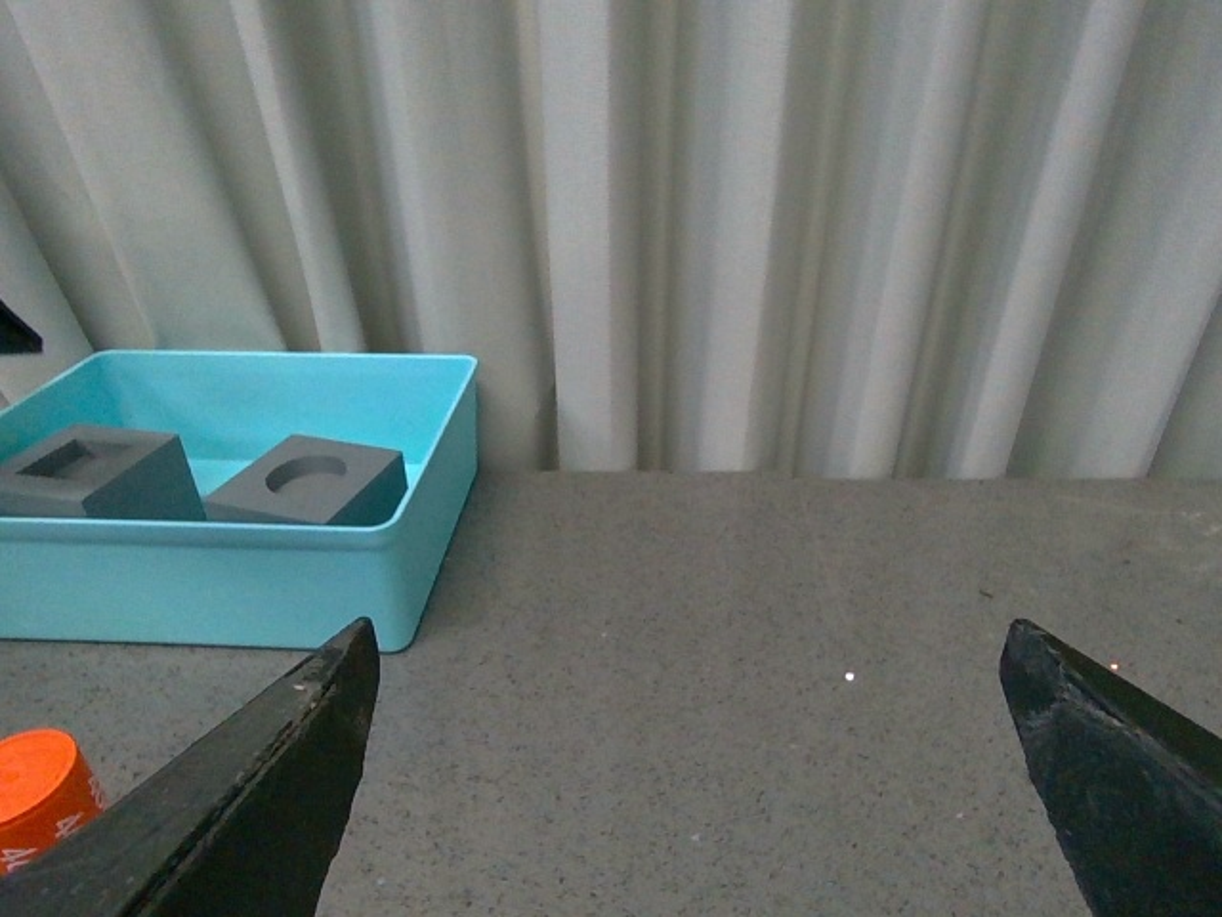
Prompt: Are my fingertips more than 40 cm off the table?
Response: no

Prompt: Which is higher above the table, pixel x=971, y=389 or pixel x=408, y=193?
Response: It's pixel x=408, y=193.

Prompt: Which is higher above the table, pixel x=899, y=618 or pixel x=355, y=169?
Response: Pixel x=355, y=169 is higher.

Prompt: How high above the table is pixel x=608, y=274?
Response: It's 16.9 cm up.

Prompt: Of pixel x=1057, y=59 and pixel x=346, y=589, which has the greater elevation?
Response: It's pixel x=1057, y=59.

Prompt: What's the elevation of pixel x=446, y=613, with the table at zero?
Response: It's 0.0 cm up.

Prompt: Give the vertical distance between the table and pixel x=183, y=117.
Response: Its height is 27.9 cm.

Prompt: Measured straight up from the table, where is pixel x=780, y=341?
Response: It's 10.7 cm up.

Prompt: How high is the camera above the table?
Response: The camera is at 33.6 cm.

